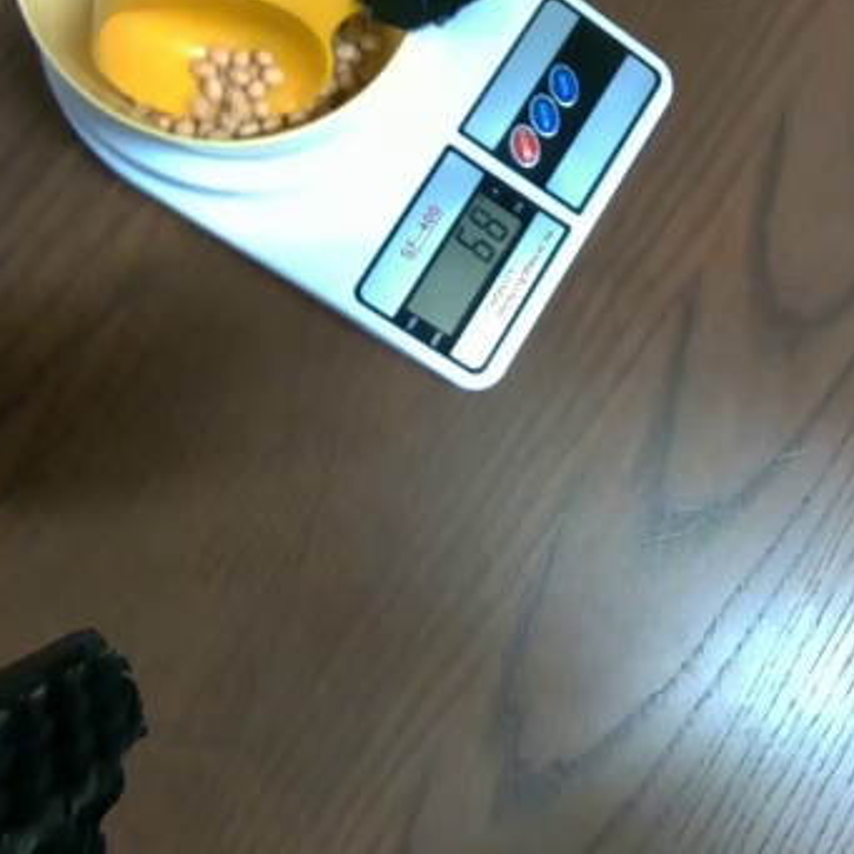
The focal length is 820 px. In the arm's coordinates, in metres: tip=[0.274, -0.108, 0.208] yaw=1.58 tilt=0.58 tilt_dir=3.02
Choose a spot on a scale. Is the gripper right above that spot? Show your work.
Scale: pixel (427, 214)
Where the gripper would land: (452, 560)
Offset right in the image ≈ -0.013 m
Offset up in the image ≈ 0.127 m
Image right, in the arm's axes = (cos(yaw), sin(yaw)) = (cos(1.58), sin(1.58)) = (-0.009, 1.000)
Image up, in the arm's axes = (-sin(yaw), cos(yaw)) = (-1.000, -0.009)
Move = offset right · image right + offset up · image up = -0.013 · (-0.009, 1.000) + 0.127 · (-1.000, -0.009) = (-0.127, -0.014) m
Goal = tip + move = (0.274, -0.108) + (-0.127, -0.014) = (0.147, -0.122) m
Length of the move = √((-0.127)² + (-0.014)²) = 0.128 m
Lined up (within 0.02 m)? 0.128 ≥ 0.02, so no
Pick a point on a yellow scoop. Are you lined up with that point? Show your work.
Yellow scoop: pixel (181, 1)
Where the gripper would land: (452, 560)
Offset right in the image ≈ -0.077 m
Offset up in the image ≈ 0.151 m
Image right, in the arm's axes = (cos(yaw), sin(yaw)) = (cos(1.58), sin(1.58)) = (-0.009, 1.000)
Image up, in the arm's axes = (-sin(yaw), cos(yaw)) = (-1.000, -0.009)
Move = offset right · image right + offset up · image up = -0.077 · (-0.009, 1.000) + 0.151 · (-1.000, -0.009) = (-0.150, -0.078) m
Goal = tip + move = (0.274, -0.108) + (-0.150, -0.078) = (0.124, -0.186) m
Length of the move = √((-0.150)² + (-0.078)²) = 0.169 m
Lined up (within 0.02 m)? 0.169 ≥ 0.02, so no
